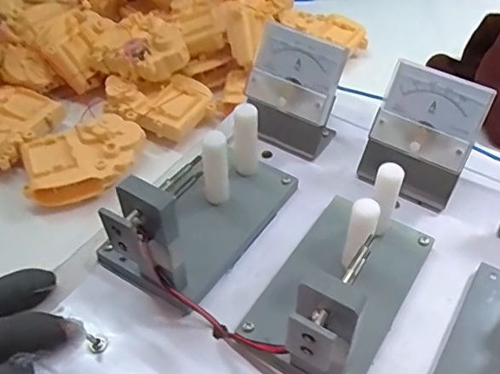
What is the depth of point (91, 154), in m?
0.405
